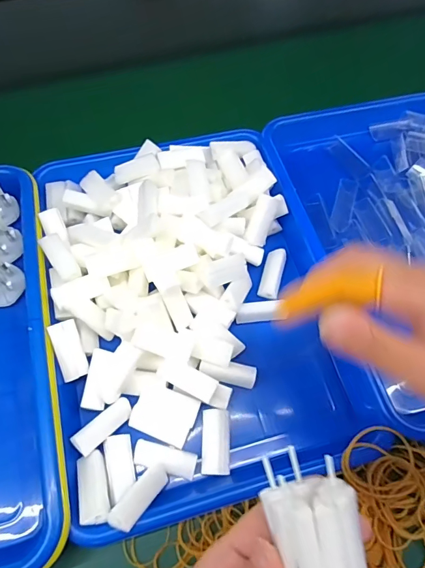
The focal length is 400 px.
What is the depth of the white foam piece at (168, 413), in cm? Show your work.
Edges: (136, 402), (193, 426)
True size ≈ 4.8 cm
Size in pixels = √((193 − 136)² + (426 − 402)²) = 62 px
Depth = focal length × true size ÷ size in pixels = 400 × 4.8 ÷ 62 = 31.0 cm
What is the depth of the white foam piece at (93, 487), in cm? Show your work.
Edges: (91, 452), (95, 525)
True size ≈ 4.9 cm
Size in pixels = √((95 − 91)² + (525 − 452)²) = 73 px
Depth = focal length × true size ÷ size in pixels = 400 × 4.9 ÷ 73 = 26.8 cm
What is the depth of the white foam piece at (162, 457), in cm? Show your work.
Edges: (134, 450), (195, 468)
True size ≈ 4.6 cm
Size in pixels = √((195 − 134)² + (468 − 450)²) = 64 px
Depth = focal length × true size ÷ size in pixels = 400 × 4.6 ÷ 64 = 28.7 cm
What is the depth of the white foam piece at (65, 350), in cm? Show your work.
Edges: (59, 322), (78, 379)
True size ≈ 4.7 cm
Size in pixels = √((78 − 59)² + (379 − 322)²) = 60 px
Depth = focal length × true size ÷ size in pixels = 400 × 4.7 ÷ 60 = 31.3 cm
